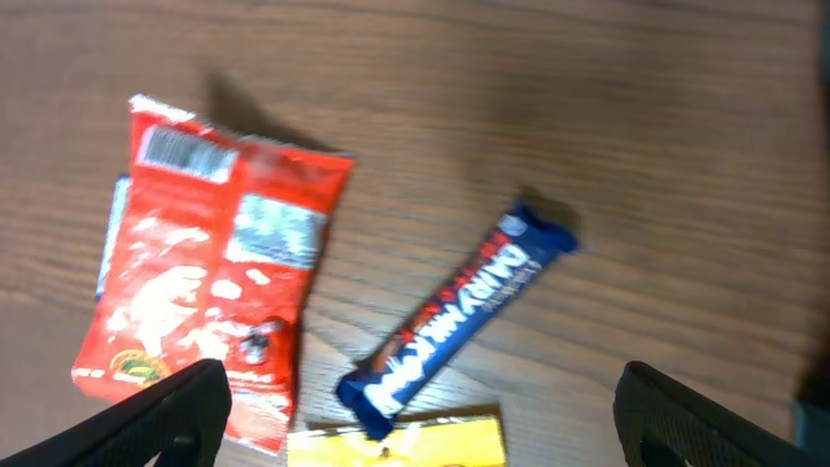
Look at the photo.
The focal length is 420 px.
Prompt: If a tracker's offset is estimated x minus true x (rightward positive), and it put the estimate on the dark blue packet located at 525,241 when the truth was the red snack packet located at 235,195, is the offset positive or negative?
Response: Positive

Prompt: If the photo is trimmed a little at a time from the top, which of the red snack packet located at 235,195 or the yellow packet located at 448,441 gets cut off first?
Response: The red snack packet

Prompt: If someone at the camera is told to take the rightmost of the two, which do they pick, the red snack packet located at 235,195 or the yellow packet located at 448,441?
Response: The yellow packet

